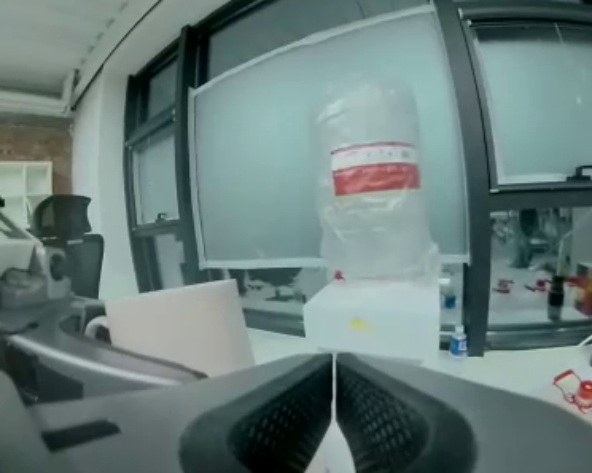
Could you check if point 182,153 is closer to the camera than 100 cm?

Nope.

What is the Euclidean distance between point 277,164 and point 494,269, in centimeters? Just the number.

116.4

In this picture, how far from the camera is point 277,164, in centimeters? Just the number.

124.5

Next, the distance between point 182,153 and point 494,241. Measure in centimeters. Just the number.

182.8

